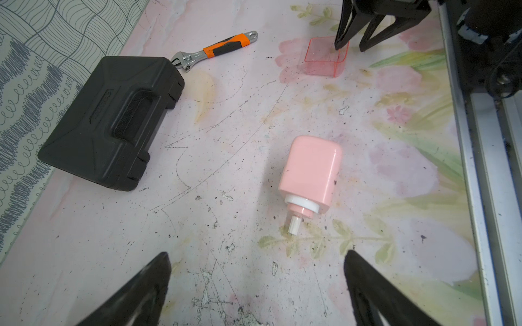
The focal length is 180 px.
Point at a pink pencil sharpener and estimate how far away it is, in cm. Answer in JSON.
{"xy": [309, 172], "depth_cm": 18.1}
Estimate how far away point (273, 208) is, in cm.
25.5
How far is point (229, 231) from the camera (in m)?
0.259
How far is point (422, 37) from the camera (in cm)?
29.0
